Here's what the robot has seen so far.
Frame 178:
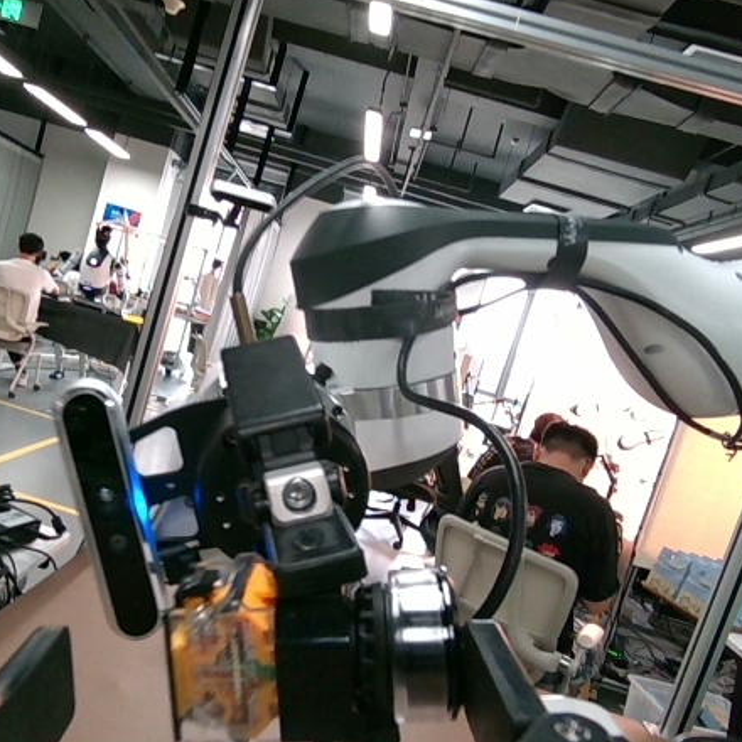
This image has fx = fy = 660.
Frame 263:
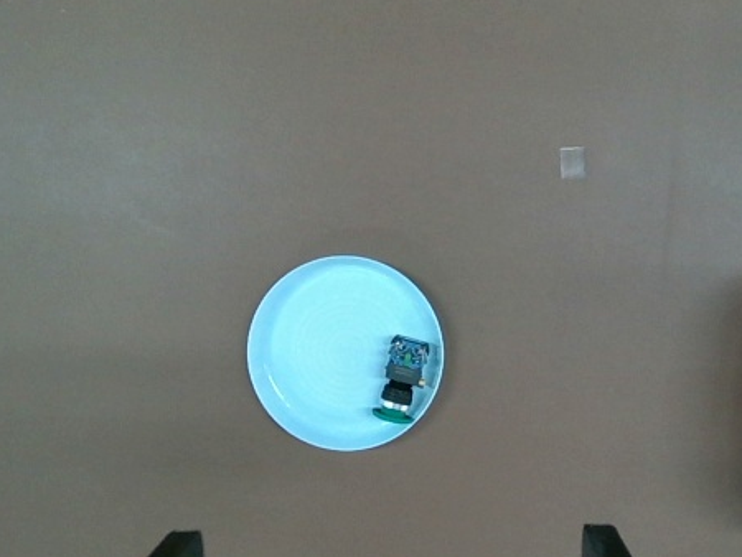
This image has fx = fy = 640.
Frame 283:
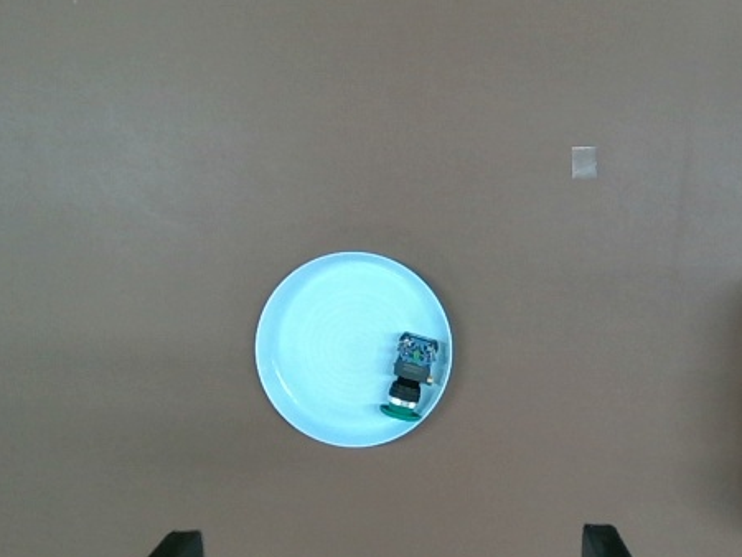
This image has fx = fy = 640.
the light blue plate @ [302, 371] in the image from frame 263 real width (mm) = 185
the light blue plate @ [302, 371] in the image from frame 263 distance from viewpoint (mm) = 613
